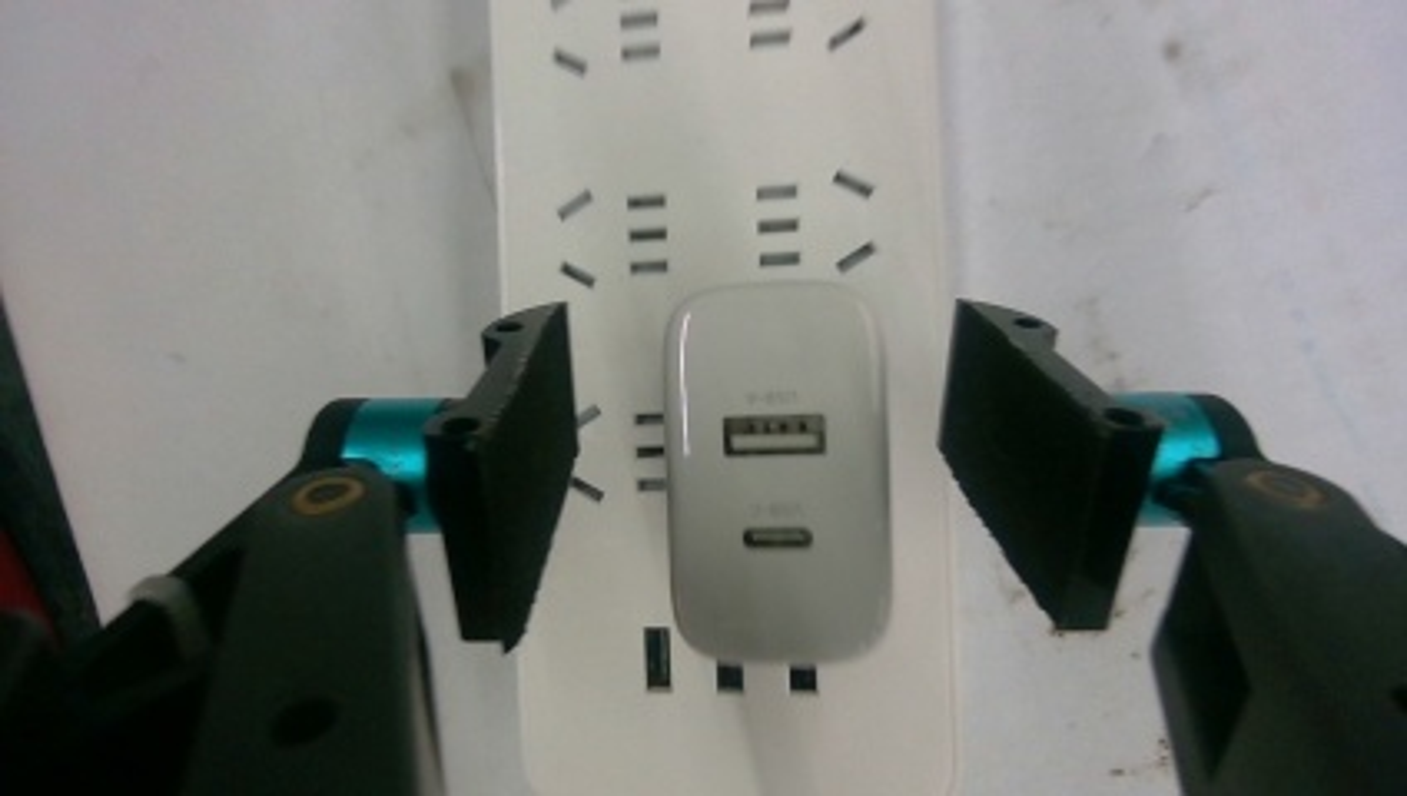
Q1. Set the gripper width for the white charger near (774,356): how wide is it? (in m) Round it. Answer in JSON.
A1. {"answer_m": 0.04}

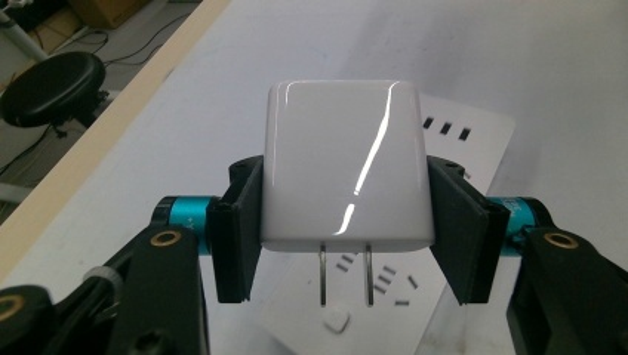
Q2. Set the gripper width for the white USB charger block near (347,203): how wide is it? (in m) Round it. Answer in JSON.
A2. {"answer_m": 0.05}

